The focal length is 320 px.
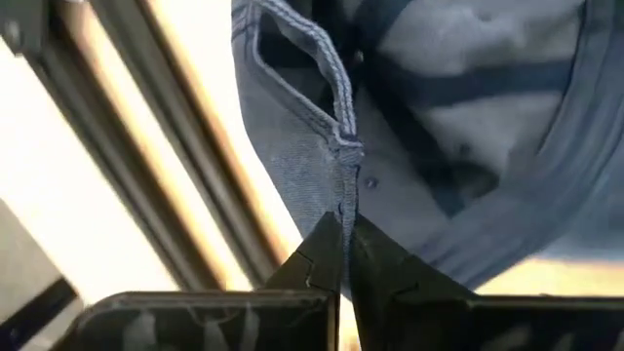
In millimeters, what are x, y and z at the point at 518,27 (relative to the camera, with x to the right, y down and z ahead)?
(93, -69, 142)

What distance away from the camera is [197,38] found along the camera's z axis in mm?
172

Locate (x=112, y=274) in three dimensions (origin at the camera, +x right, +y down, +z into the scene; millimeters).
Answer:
(-160, 76, 248)

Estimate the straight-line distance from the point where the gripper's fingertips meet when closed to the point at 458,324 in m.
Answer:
0.07

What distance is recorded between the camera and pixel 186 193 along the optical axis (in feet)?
0.68

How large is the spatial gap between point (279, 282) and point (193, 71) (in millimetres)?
156

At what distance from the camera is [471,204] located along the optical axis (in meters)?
0.18

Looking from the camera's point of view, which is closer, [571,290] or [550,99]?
[550,99]

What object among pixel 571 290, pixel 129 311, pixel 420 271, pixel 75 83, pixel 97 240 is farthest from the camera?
pixel 97 240

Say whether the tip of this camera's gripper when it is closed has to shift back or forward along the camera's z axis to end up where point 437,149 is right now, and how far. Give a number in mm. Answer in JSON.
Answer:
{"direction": "forward", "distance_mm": 60}

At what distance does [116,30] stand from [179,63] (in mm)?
33

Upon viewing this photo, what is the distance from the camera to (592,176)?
0.531 ft

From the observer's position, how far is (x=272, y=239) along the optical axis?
0.22m

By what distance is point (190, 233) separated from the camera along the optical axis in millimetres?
219

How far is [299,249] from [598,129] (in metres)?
0.17

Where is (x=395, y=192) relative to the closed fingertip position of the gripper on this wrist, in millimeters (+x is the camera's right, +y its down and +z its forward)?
(37, -11, 74)

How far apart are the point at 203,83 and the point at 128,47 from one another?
0.134ft

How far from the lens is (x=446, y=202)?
7.17 inches

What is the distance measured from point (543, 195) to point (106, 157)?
0.26 m

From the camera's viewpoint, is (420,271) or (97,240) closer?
(420,271)

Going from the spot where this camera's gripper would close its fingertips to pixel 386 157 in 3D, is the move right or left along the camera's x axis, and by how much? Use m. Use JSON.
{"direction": "right", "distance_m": 0.030}

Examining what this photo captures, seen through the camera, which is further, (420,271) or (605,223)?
(605,223)

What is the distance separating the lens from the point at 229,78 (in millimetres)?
178

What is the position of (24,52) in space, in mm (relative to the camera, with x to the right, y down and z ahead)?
(-157, -68, 169)

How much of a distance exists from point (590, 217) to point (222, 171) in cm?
21.1

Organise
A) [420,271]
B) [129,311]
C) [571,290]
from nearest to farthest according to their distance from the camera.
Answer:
[129,311] → [420,271] → [571,290]

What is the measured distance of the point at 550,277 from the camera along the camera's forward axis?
0.20 metres
